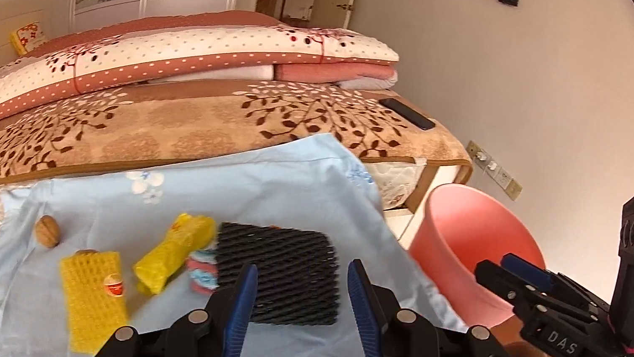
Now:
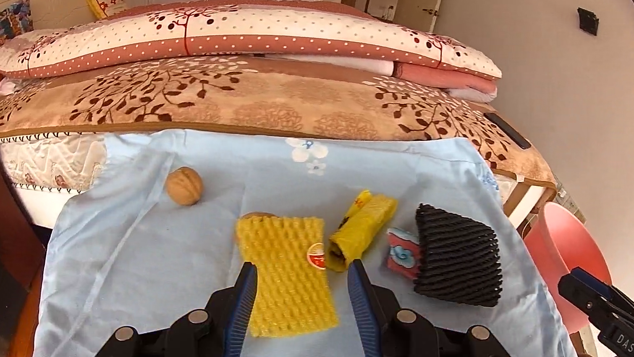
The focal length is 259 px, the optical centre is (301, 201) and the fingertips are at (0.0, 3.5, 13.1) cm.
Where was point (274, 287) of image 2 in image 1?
[82, 313]
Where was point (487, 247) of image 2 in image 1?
[313, 259]
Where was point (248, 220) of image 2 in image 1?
[68, 260]
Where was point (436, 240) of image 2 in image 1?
[229, 260]
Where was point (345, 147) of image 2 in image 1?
[184, 170]
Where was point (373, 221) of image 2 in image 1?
[177, 246]
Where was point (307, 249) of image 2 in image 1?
[104, 280]
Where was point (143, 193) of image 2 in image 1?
[24, 242]
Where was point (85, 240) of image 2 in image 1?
out of view
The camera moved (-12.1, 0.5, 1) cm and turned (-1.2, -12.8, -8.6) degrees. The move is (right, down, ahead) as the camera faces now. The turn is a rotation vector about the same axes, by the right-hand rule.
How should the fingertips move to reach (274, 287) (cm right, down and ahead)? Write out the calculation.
Same point in image 1: (82, 313)
Lens distortion: too large to triangulate
Depth ≈ 14.7 cm
Right of the camera ≈ -1.6 cm
Down from the camera ≈ 5.1 cm
Offset = (right, down, depth) - fingertips = (-1.6, 5.1, 14.7) - (0.0, 3.5, 13.1) = (-1.6, 1.6, 1.6) cm
Is that point where the fingertips would close? no
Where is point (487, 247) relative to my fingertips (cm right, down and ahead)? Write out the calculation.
Same point in image 1: (313, 259)
Lens distortion: too large to triangulate
Depth ≈ 18.8 cm
Right of the camera ≈ 16.9 cm
Down from the camera ≈ 4.2 cm
Offset = (right, down, depth) - fingertips = (16.9, 4.2, 18.8) - (0.0, 3.5, 13.1) = (16.9, 0.7, 5.7) cm
Is that point where the fingertips would close? no
